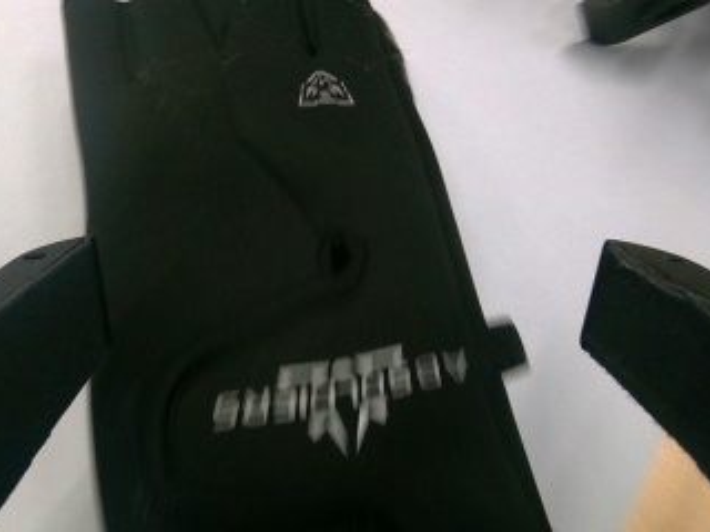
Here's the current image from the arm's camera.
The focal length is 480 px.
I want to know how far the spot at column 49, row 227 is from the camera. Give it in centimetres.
13.8 cm
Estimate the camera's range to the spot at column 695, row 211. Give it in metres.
0.181 m
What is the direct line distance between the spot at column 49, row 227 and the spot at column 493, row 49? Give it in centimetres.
17.1 cm
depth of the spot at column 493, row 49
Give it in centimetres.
19.1 cm
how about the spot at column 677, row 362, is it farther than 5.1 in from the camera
no
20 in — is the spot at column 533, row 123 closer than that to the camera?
yes
